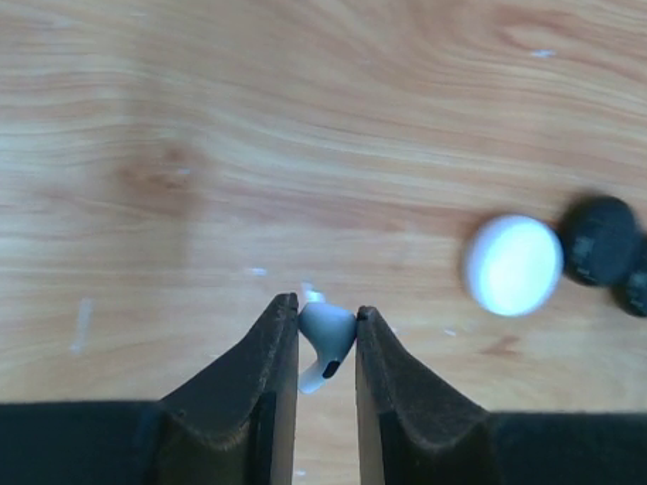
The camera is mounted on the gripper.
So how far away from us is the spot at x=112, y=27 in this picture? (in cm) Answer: about 19.0 cm
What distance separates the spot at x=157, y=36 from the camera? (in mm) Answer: about 196 mm
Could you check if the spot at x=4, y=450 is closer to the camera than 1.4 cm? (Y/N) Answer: N
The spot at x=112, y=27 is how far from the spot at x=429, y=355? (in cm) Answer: about 20.0 cm
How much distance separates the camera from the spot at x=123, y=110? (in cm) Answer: about 19.7 cm
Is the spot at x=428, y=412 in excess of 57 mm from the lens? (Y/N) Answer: Y
